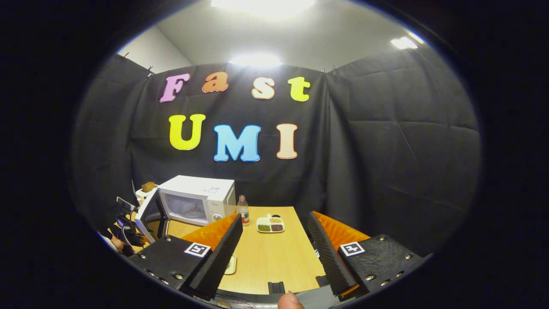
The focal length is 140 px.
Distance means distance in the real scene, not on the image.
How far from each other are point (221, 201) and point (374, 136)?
2.837ft

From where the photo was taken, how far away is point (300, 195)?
1.079 m

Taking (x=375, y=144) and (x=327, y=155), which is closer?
(x=375, y=144)

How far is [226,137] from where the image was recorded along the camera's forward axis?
0.951 meters

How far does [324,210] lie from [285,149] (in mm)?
639

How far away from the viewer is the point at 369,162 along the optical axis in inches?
25.00

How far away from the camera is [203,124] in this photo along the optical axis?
35.34 inches

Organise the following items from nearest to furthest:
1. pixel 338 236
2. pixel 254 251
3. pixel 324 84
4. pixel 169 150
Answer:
1. pixel 338 236
2. pixel 254 251
3. pixel 169 150
4. pixel 324 84

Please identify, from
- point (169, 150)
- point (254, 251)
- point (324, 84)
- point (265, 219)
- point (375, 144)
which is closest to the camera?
point (254, 251)

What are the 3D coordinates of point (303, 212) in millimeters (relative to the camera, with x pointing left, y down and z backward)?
(-242, 515, -1045)

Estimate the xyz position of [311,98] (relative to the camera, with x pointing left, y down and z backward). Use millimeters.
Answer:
(-311, -570, -1033)

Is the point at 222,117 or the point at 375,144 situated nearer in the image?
the point at 375,144

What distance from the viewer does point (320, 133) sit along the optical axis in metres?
1.039

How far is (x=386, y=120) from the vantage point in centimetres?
52.6

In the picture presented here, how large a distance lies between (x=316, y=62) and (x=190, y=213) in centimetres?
172.9

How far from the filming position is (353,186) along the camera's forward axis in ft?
2.431

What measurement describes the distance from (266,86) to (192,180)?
0.947 m

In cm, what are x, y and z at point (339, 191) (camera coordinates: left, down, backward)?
(-43.0, 25.4, -81.0)

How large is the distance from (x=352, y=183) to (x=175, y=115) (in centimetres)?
139.4

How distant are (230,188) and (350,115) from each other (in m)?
0.906

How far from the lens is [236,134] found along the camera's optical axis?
966mm

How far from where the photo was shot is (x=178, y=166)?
0.876 metres

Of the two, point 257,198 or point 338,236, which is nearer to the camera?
point 338,236
